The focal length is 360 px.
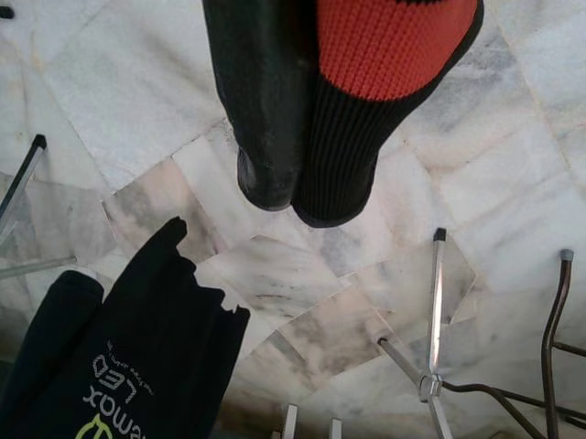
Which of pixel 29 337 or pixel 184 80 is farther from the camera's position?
pixel 184 80

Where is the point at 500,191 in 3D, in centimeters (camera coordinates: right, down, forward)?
(48.7, -7.4, 84.1)

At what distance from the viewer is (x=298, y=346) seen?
123.9 centimetres

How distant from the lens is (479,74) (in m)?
0.72

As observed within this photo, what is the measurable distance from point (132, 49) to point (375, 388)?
128.2 cm

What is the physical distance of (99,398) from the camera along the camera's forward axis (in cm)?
53.8

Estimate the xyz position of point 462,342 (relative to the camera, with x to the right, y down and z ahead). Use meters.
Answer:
(0.518, 0.364, 1.090)

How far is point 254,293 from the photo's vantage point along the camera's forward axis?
112.8 centimetres

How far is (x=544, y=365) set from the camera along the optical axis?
2.818ft

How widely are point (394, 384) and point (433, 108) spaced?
95.6 cm

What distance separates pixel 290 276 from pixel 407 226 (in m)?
0.36

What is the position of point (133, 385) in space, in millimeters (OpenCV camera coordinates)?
(-263, 268, 590)

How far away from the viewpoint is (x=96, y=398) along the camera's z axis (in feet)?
1.76

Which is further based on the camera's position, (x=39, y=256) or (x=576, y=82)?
(x=39, y=256)

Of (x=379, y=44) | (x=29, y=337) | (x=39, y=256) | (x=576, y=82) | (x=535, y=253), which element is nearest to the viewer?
(x=379, y=44)

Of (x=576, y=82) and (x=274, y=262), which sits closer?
(x=576, y=82)

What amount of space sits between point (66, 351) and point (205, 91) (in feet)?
1.92

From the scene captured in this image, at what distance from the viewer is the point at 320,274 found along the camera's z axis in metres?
1.04

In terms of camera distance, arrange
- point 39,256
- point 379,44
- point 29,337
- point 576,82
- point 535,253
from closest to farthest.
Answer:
point 379,44 → point 29,337 → point 576,82 → point 535,253 → point 39,256

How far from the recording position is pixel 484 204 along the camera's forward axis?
0.86 m

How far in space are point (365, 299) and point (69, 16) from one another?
1014mm

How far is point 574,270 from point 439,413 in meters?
0.53

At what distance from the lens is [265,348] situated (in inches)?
50.25
